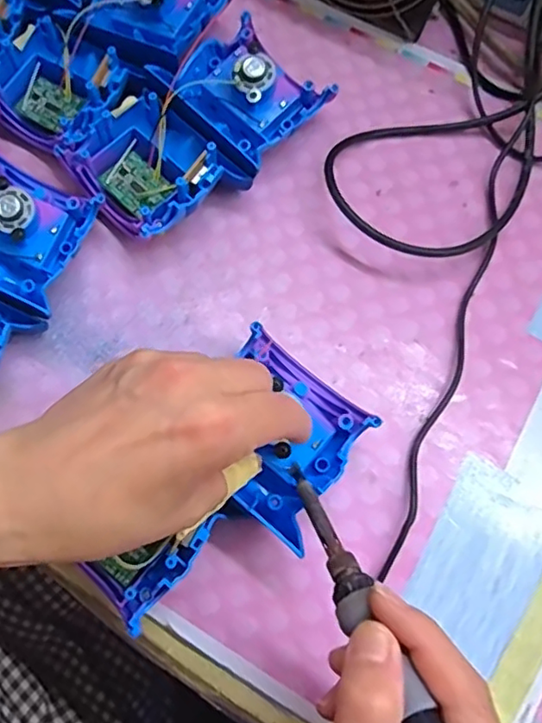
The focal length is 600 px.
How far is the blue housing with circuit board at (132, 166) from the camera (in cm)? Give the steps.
Endpoints: (101, 108), (190, 213)
Real size ≈ 8.5 cm
Apparent size = √((190 − 101)² + (213 − 108)²) = 138 px
Distance = focal length × real size ÷ apparent size = 600 × 8.5 ÷ 138 = 37.0 cm
